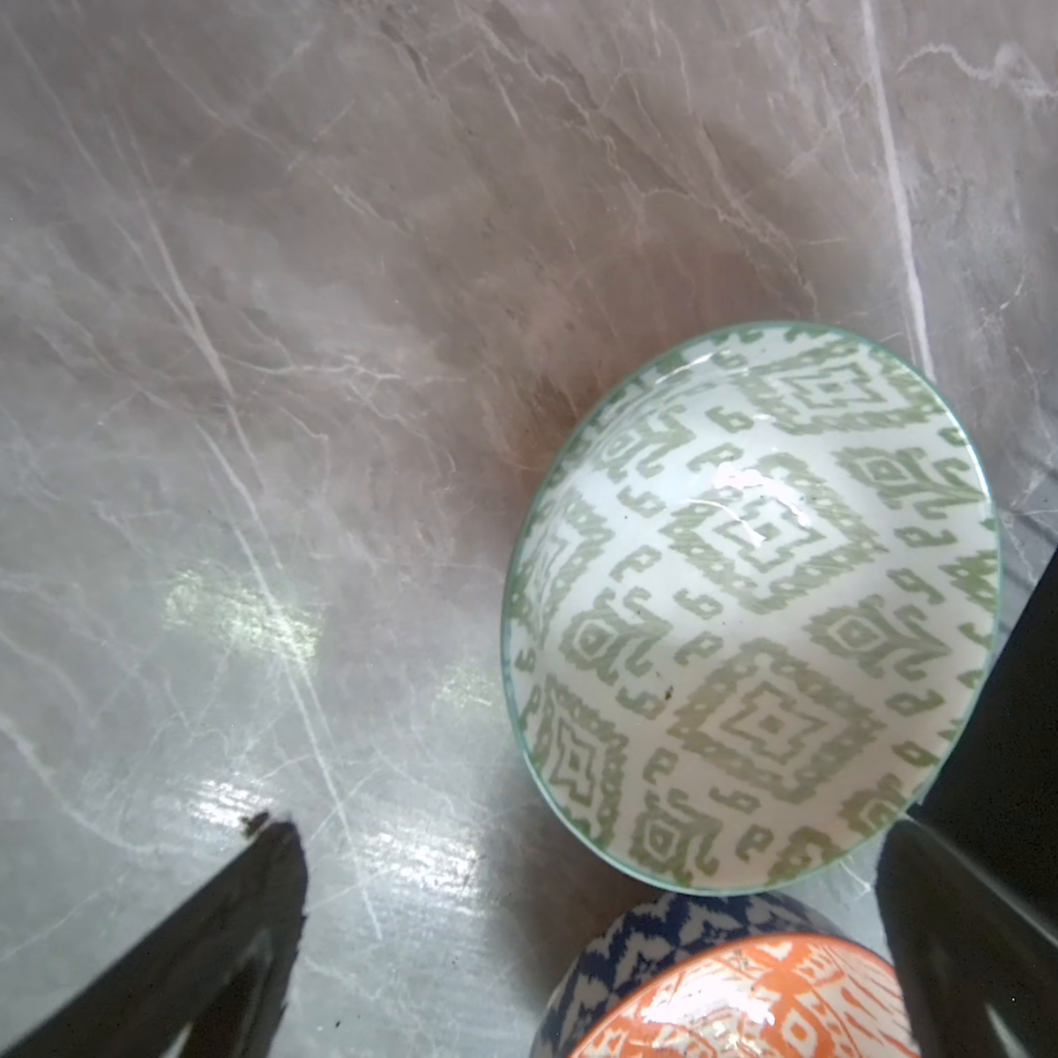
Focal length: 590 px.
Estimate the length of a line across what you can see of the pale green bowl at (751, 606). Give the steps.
Physical size ≈ 11.9 cm
Opposite edges: (735, 893), (766, 324)
Apparent size = sqrt((766 - 735)^2 + (893 - 324)^2) = 570 px
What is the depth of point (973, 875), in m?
0.08
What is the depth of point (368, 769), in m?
0.17
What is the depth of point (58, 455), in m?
0.14
